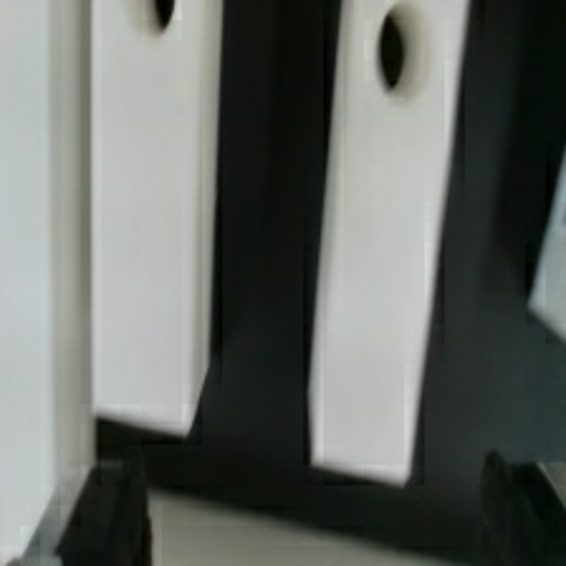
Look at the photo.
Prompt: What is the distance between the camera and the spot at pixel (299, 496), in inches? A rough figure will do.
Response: 6

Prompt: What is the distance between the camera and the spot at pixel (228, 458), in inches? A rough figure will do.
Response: 6

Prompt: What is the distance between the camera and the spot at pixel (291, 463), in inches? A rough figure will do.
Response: 6

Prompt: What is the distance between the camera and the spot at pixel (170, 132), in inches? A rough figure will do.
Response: 4

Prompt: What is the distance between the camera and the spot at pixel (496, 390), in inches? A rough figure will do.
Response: 6

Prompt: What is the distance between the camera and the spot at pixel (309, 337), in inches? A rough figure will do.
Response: 6

